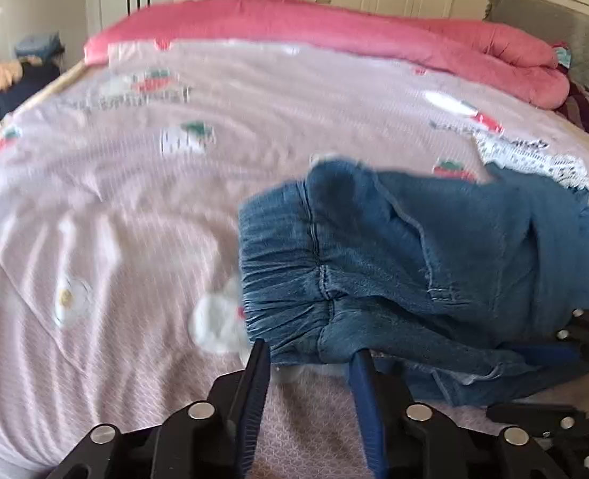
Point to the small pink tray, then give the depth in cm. I don't see any small pink tray in this image.
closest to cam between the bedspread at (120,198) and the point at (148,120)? The nearer to the camera, of the bedspread at (120,198) and the point at (148,120), is the bedspread at (120,198).
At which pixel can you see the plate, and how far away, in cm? I can't see the plate here.
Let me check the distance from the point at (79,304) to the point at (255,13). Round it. As the crow flies, the point at (79,304) to the point at (255,13) is 82 centimeters.
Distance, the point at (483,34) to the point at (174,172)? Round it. The straight-line distance between the point at (483,34) and the point at (174,172) is 127 centimeters.
